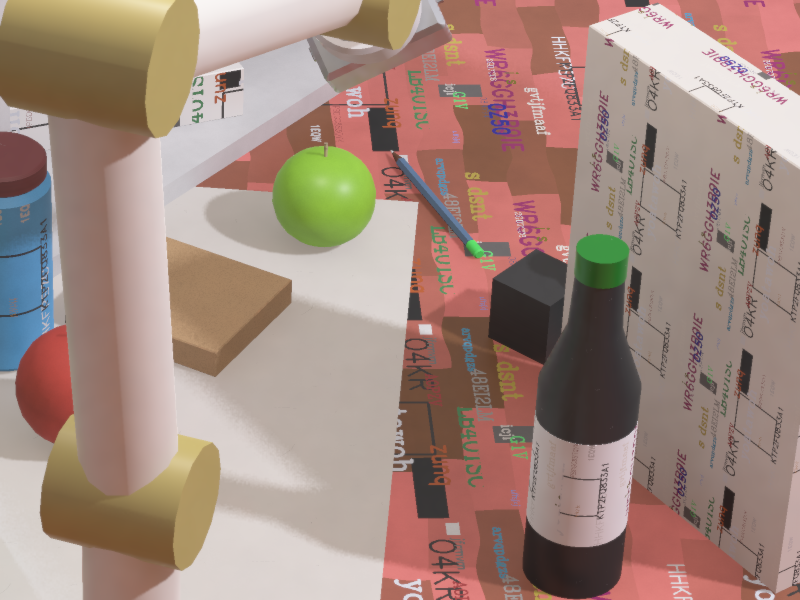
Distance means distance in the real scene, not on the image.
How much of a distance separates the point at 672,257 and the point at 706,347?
5.7 centimetres

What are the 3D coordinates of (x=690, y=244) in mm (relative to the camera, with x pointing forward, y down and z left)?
(1926, -33, -171)

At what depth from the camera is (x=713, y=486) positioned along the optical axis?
198.4 cm

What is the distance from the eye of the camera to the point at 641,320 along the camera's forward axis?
199.2 centimetres

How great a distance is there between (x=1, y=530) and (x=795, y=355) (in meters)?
0.49

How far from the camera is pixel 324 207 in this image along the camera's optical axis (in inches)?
86.97

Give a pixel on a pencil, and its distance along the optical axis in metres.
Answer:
[439, 206], 2.287 metres

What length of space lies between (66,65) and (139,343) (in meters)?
0.18

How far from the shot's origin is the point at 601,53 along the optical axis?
6.366ft

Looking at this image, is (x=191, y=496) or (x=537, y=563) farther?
(x=537, y=563)

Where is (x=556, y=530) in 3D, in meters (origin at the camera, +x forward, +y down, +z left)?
(1.928, 0.135, -0.092)

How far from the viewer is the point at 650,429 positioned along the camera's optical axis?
2020mm

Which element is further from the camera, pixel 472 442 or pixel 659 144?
pixel 472 442

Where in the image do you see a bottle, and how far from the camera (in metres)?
(584, 435), 1.884 metres

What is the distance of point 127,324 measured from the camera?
5.356ft

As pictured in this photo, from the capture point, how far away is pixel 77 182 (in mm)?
1573

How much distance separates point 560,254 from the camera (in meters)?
2.26

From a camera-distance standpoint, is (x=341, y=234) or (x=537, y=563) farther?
(x=341, y=234)

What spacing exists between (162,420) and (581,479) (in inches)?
12.39
